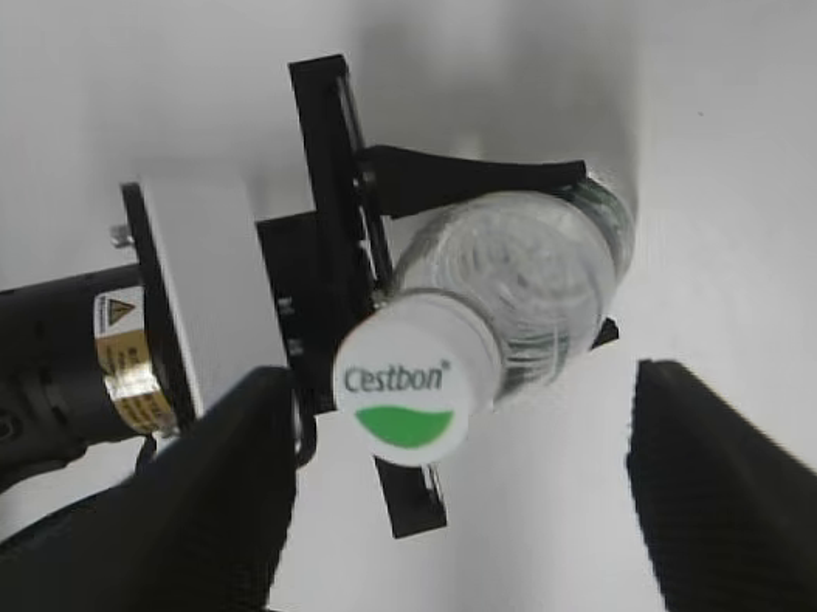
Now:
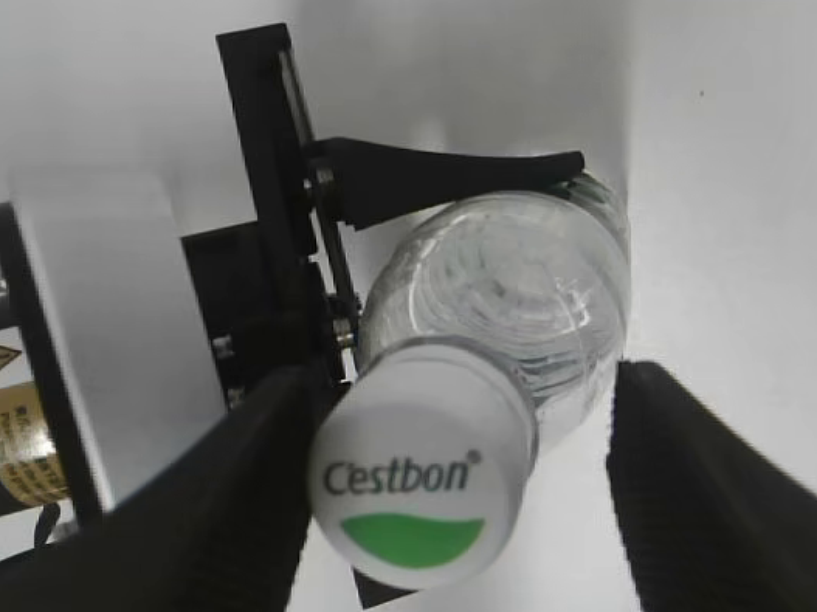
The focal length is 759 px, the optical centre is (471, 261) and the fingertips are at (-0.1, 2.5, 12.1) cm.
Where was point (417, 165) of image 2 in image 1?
[443, 169]
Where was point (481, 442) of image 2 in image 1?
[450, 355]
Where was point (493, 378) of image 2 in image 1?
[472, 321]
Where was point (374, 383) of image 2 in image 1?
[382, 316]
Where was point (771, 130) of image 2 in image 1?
[764, 144]
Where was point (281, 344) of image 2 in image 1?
[329, 309]
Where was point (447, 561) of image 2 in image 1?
[429, 441]
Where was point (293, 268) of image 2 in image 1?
[343, 250]
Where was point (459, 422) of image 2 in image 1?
[436, 341]
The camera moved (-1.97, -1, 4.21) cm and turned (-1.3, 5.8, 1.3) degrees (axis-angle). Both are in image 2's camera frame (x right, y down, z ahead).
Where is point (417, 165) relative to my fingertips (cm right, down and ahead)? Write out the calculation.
Same point in image 1: (443, 169)
Lens distortion: small
Corrected for the turn = (443, 169) rotated by (1.3, -5.8, -1.3) degrees = (363, 152)
Parallax in x = 363 - 417 = -54 px
Pixels from centre = 363 - 471 = -108 px
Depth = (focal length · move right - pixels from centre · move ahead) / parallax = (759 · (-1.97) - (-108) · 4.21) / (-54) = (-1495.23 - (-454.68)) / (-54) = -1040.55 / (-54) = 19.3 cm
Right of the camera = (x - centre x) · depth / focal length = (417 - 471) · 19.3 / 759 = -1.4 cm
Down from the camera = (y - centre y) · depth / focal length = (165 - 261) · 19.3 / 759 = -2.4 cm
From the fingertips = (right, down, depth) - fingertips = (-1.4, -2.4, 19.3) - (-0.1, 2.5, 12.1) = (-1.3, -4.9, 7.2) cm
Would closing now pinch that exact spot? no
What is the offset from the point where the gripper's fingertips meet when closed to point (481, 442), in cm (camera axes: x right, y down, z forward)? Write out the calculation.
Same point in image 1: (450, 355)
Lens distortion: small
Corrected for the turn = (450, 355) rotated by (1.3, -5.8, -1.3) degrees = (375, 340)
Parallax in x = 375 - 481 = -106 px
Pixels from centre = 375 - 471 = -96 px
Depth = (focal length · move right - pixels from centre · move ahead) / parallax = (759 · (-1.97) - (-96) · 4.21) / (-106) = (-1495.23 - (-404.16)) / (-106) = -1091.07 / (-106) = 10.3 cm
Right of the camera = (x - centre x) · depth / focal length = (481 - 471) · 10.3 / 759 = 0.1 cm
Down from the camera = (y - centre y) · depth / focal length = (442 - 261) · 10.3 / 759 = 2.5 cm
From the fingertips = (right, down, depth) - fingertips = (0.1, 2.5, 10.3) - (-0.1, 2.5, 12.1) = (0.2, 0.0, -1.8) cm
Would closing now pinch that exact spot? yes
